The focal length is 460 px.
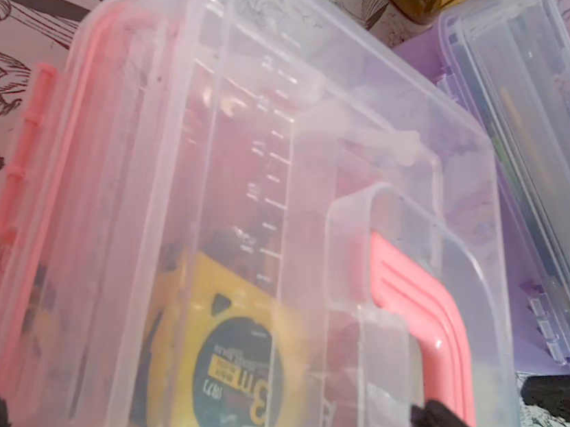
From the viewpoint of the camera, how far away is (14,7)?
181mm

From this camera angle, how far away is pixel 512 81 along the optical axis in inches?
12.52

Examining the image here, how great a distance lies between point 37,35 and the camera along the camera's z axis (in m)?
0.187

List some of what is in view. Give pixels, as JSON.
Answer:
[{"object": "lid", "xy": [287, 118]}]

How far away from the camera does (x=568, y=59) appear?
31.2 centimetres

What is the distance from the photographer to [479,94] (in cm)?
32.1

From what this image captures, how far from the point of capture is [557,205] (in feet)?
1.083

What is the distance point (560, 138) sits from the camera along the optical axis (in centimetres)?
32.1

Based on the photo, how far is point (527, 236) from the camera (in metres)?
0.340
